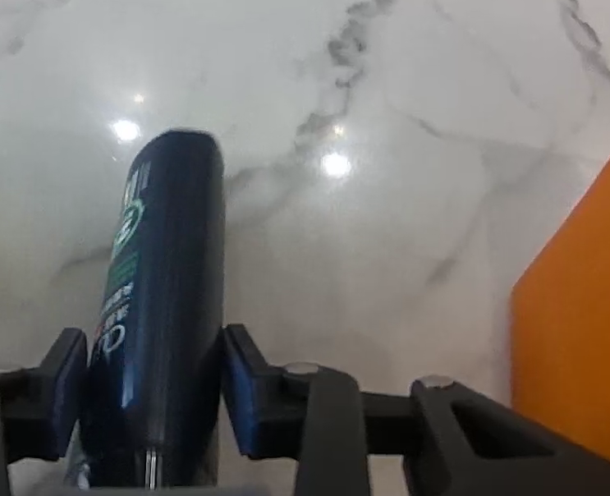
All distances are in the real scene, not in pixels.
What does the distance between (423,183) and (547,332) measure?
8.1 cm

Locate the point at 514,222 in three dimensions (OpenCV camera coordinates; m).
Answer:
(0.083, -0.009, 0.233)

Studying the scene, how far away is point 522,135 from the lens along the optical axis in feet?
0.845

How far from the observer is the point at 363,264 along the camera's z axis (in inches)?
8.47

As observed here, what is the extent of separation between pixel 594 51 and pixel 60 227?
283 mm

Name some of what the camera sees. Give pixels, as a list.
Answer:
- dark blue CLEAR bottle (164, 284)

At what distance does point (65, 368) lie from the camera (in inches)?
4.40

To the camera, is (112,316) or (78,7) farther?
(78,7)

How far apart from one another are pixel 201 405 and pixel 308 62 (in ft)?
0.580

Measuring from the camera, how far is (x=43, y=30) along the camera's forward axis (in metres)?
0.256

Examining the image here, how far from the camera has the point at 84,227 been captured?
0.681 ft

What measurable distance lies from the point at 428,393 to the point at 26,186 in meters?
0.173

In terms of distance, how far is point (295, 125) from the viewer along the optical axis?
24.3 cm

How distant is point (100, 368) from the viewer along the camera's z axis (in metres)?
0.130

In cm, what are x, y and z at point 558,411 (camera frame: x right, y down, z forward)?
(7.5, 4.7, 16.3)

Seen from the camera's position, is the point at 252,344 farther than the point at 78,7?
No

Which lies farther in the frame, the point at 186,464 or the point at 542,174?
the point at 542,174

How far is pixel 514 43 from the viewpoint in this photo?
290 millimetres
